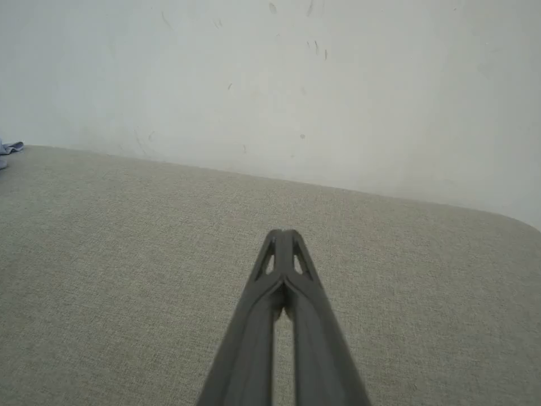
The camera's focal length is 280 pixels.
In this image, the depth of the surface at [314, 49] is roughly 0.474 m.
Relative to the camera, the surface at [470, 136] sits at a depth of 0.487 m.
The surface at [2, 24] is farther from the camera than the surface at [421, 52] by 0.155 m.
Between the surface at [314, 49] and the surface at [484, 29], the distance is 0.263 m.
The camera depth at the surface at [484, 29] is 0.397 m.
Going straight from the surface at [421, 52] to the surface at [470, 136] covers 0.181 m.
In this image, the surface at [56, 47] is behind the surface at [517, 383] by roughly 0.381 m.
